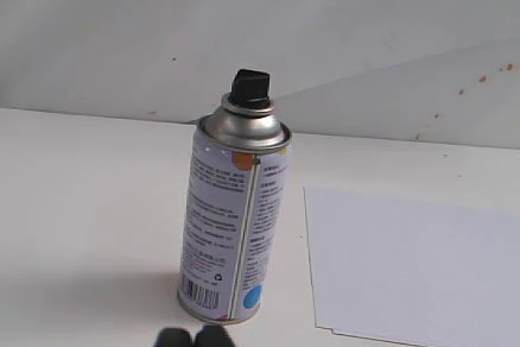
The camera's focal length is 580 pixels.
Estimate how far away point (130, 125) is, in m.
0.670
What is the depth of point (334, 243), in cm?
49.9
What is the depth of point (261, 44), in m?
0.634
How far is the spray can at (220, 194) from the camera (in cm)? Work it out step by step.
Real size ~ 5.7 cm
Edges: (187, 189), (280, 203)
Apparent size = sqrt((280 - 187)**2 + (203 - 189)**2) = 94 px
Distance from the camera = focal length * real size / apparent size = 580 * 5.7 / 94 = 35.2 cm
